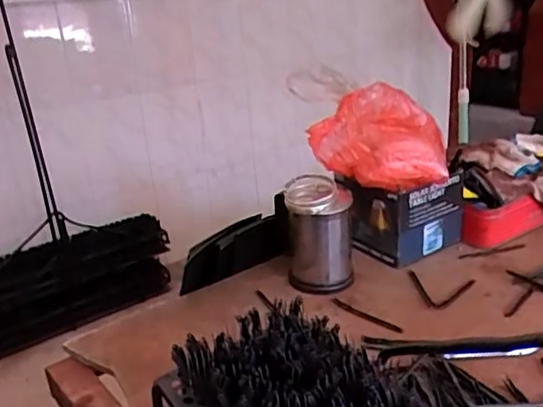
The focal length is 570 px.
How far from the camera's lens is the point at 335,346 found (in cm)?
42.7

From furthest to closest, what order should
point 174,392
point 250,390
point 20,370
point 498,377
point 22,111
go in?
1. point 20,370
2. point 22,111
3. point 498,377
4. point 174,392
5. point 250,390

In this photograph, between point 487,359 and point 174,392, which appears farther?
point 487,359

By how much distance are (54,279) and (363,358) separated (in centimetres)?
137.4

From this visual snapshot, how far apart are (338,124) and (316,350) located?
0.393 metres

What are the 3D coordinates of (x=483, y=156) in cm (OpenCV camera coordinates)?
(32.6, -7.3, 88.2)

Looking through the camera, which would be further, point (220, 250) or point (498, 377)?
point (220, 250)

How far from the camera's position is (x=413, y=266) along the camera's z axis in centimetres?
75.8

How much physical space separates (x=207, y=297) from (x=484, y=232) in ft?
1.303

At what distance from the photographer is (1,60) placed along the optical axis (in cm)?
120.3

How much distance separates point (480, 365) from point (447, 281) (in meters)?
0.165

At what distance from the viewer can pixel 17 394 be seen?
1.409 m

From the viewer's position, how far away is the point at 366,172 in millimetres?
741

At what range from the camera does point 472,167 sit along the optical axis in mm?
837

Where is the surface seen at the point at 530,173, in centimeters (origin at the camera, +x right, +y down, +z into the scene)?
(39.3, -4.5, 87.0)

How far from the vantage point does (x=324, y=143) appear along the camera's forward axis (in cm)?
73.5

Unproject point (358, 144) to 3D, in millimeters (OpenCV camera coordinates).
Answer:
(113, -77, 747)

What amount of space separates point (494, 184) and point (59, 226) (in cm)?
112.9

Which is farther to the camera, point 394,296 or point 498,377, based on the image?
point 394,296

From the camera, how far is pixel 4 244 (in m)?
1.486

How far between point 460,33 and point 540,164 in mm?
1221

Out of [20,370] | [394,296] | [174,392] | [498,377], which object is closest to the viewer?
[174,392]

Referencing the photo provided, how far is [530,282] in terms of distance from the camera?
70.7 centimetres
